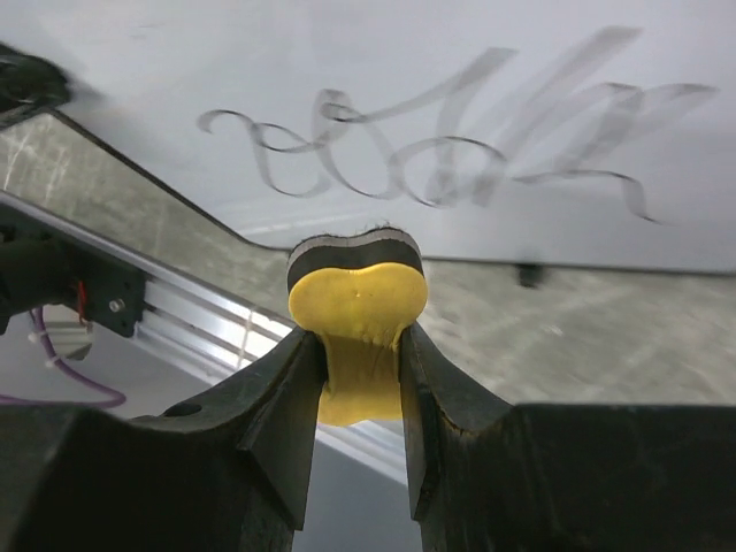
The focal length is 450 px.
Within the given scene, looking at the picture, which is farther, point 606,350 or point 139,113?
point 606,350

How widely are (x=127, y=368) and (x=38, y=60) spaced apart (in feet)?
1.179

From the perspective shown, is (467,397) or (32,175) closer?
(467,397)

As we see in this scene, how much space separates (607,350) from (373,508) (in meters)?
0.267

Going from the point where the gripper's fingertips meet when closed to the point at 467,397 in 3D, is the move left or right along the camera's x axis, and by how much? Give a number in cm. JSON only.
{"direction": "right", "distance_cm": 2.2}

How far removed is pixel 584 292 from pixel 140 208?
13.75 inches

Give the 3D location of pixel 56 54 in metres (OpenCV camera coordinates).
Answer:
(-0.103, -0.070, 0.143)

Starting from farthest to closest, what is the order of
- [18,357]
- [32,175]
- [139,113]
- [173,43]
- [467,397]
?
[18,357] → [32,175] → [139,113] → [173,43] → [467,397]

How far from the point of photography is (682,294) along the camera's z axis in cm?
25.7

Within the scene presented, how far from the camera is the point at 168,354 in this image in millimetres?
413

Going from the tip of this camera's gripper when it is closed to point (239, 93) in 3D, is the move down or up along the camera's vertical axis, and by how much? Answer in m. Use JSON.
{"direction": "up", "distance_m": 0.079}

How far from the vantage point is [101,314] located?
0.417 metres

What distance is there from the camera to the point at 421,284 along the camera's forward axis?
0.120 m

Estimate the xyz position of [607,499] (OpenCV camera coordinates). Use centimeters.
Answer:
(1.5, 1.5, 3.0)

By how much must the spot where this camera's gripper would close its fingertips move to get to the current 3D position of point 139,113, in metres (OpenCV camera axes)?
(-0.084, -0.079, 0.019)

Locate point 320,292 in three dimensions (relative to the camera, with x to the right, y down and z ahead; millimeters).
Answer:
(-15, 5, 118)

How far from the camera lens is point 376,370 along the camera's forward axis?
0.321 feet

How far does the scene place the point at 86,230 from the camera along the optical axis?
0.405 m

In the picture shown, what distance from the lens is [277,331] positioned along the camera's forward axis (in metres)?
0.362

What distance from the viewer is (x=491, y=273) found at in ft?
0.958

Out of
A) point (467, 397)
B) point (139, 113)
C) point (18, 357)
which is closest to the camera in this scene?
point (467, 397)

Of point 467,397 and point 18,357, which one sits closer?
point 467,397

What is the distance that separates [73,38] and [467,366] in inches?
10.78

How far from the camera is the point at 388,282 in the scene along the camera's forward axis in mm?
119

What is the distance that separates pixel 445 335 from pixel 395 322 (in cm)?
19.5

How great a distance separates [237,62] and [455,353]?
0.775ft

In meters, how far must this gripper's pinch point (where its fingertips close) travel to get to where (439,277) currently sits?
0.163
